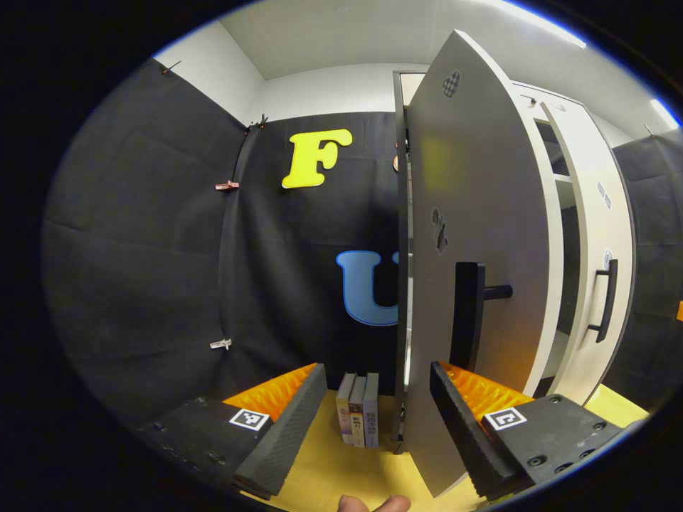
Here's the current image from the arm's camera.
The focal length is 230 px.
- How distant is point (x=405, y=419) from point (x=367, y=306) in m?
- Approximately 0.546 metres
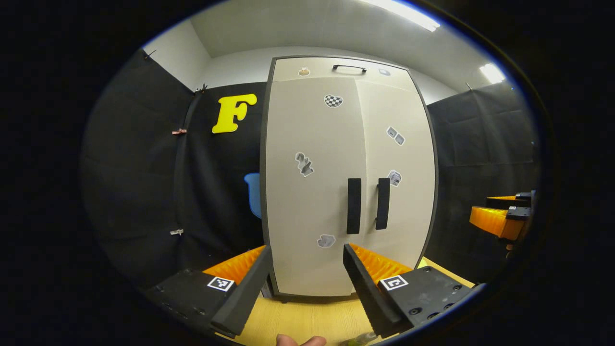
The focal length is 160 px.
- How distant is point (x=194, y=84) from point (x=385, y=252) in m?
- Approximately 1.689 metres
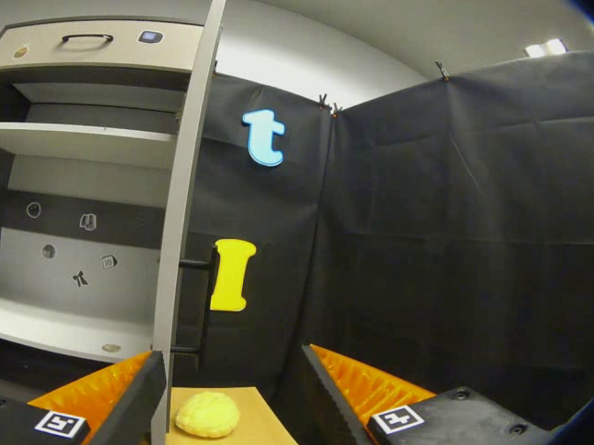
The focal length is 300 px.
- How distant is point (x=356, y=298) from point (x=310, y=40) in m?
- Approximately 2.298 metres
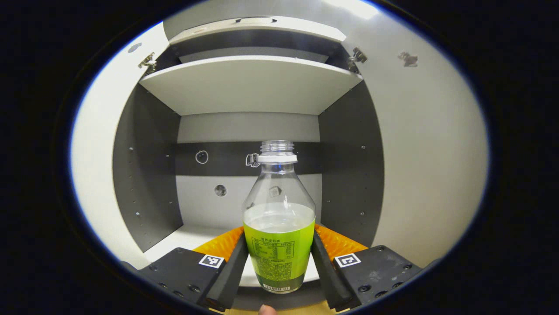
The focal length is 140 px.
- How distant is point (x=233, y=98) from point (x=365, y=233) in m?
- Approximately 0.498 metres
